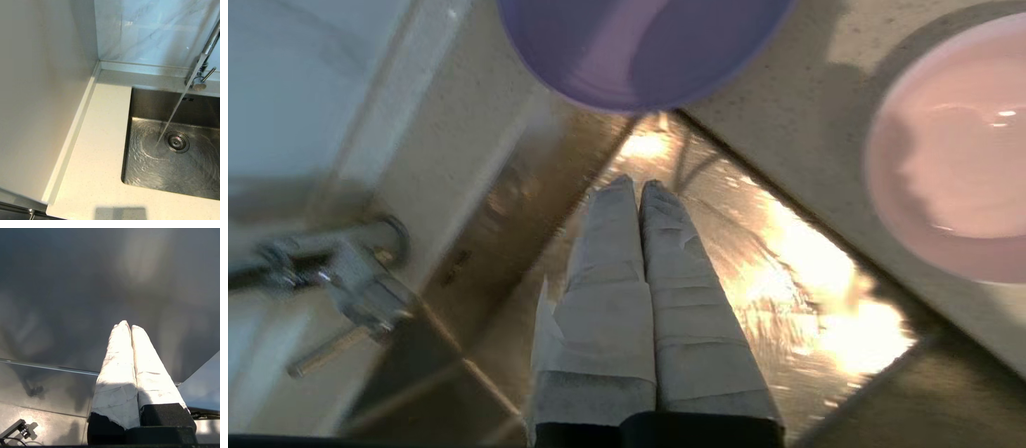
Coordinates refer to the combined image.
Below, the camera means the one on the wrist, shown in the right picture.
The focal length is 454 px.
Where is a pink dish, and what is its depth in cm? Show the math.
Location: (961, 151)
Endpoints: (949, 38), (949, 272)
Size in pixels = 272 − 38 = 234 px
True size ≈ 13.0 cm
Depth = focal length × true size ÷ size in pixels = 454 × 13.0 ÷ 234 = 25.2 cm
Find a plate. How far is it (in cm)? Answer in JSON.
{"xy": [645, 31], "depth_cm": 30.2}
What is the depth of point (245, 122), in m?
0.298
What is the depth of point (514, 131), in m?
0.365
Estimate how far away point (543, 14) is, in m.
0.317
